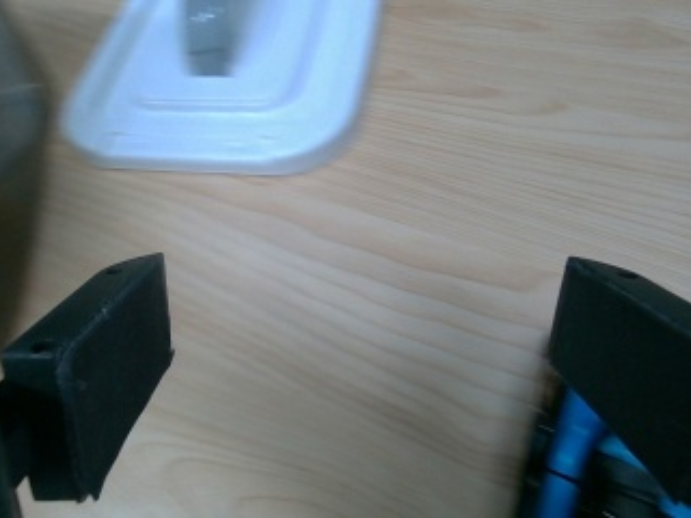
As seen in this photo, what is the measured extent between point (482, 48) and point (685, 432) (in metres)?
0.244

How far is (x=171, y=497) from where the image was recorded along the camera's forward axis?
0.536ft

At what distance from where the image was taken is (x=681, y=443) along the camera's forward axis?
7.1cm

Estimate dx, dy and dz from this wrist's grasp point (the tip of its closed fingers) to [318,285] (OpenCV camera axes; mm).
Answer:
(-13, 5, 88)

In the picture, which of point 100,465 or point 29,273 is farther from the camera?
point 29,273

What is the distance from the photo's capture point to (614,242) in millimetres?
201

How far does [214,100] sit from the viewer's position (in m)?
0.252

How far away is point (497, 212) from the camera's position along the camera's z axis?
8.35 inches

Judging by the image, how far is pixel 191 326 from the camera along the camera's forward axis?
0.196 m

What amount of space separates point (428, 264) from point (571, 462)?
0.295 feet

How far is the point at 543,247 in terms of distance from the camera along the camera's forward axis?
202 millimetres

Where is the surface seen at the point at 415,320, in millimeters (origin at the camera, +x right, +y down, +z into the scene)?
(28, 25, 190)

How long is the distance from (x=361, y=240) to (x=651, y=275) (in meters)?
0.115

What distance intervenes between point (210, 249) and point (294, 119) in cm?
8.0

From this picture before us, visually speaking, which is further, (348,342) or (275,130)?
(275,130)

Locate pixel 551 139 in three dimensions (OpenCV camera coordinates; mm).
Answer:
(98, -57, 230)

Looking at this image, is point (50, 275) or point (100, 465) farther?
point (50, 275)

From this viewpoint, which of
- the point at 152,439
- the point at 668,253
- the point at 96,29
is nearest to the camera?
the point at 152,439

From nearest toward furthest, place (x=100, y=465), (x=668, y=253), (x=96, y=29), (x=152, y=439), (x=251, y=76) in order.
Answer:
1. (x=100, y=465)
2. (x=152, y=439)
3. (x=668, y=253)
4. (x=251, y=76)
5. (x=96, y=29)

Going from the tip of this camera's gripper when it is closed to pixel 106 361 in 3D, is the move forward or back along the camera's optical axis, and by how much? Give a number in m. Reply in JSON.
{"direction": "back", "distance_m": 0.043}

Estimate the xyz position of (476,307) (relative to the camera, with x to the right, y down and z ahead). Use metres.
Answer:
(0.052, 0.019, 0.191)

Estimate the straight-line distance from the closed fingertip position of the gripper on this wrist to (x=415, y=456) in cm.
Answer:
8.5

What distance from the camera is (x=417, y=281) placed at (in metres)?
0.198

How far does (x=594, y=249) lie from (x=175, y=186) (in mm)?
195

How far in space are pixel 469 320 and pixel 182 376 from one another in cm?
11.7

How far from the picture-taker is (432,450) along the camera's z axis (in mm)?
166

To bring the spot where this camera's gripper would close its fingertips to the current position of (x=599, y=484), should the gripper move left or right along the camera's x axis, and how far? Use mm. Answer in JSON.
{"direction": "right", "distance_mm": 70}
